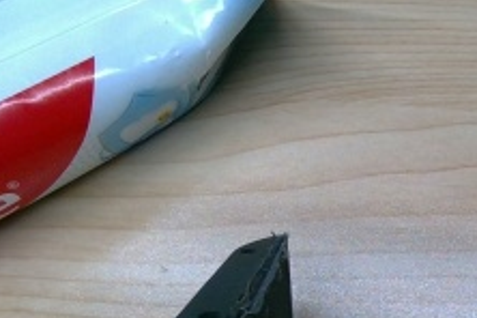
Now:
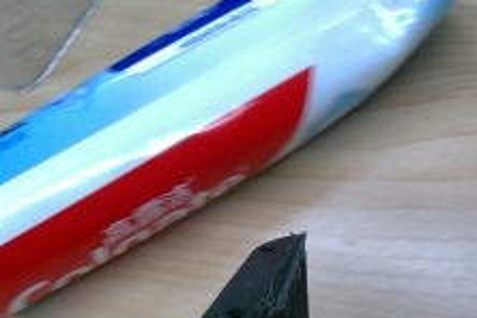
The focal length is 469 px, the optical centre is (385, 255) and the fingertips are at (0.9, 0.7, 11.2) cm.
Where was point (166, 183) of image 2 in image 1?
out of view
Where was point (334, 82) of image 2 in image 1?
[126, 79]
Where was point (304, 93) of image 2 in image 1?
[88, 91]
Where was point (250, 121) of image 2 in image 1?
[10, 124]
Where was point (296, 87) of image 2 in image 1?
[75, 84]
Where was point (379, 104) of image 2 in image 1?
[210, 111]
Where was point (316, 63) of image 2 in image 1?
[98, 54]
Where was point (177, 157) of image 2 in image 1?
out of view
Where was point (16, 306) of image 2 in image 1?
out of view
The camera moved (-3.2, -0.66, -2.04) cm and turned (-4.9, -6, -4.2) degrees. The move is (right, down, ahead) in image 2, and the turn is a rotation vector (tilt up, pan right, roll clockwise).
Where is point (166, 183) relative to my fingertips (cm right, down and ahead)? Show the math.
Match in image 1: out of view, so can't triangulate
Depth by eye ≈ 12.3 cm
Right of the camera = (x - centre x) × depth / focal length = (166 - 385) × 12.3 / 469 = -5.7 cm
Down from the camera = (y - centre y) × depth / focal length = (183 - 255) × 12.3 / 469 = -1.9 cm
From the fingertips = (right, down, depth) - fingertips = (-5.7, -1.9, 12.3) - (0.9, 0.7, 11.2) = (-6.6, -2.6, 1.1) cm
Between the fingers? no
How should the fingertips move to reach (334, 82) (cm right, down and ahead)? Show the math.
Match in image 1: (126, 79)
Lens distortion: small
Corrected for the turn = (126, 79) rotated by (4.9, 6, 4.2) degrees = (193, 25)
Disparity in x = 193 - 334 = -141 px
Pixels from centre = 193 - 385 = -192 px
Depth = (focal length × move right - pixels from centre × move ahead) / disparity = (469 × (-3.2) - (-192) × (-2.04)) / (-141) = (-1500.8 - 391.68) / (-141) = -1892.48 / (-141) = 13.4 cm
Right of the camera = (x - centre x) × depth / focal length = (334 - 385) × 13.4 / 469 = -1.5 cm
Down from the camera = (y - centre y) × depth / focal length = (82 - 255) × 13.4 / 469 = -4.9 cm
From the fingertips = (right, down, depth) - fingertips = (-1.5, -4.9, 13.4) - (0.9, 0.7, 11.2) = (-2.4, -5.6, 2.2) cm
Between the fingers? no
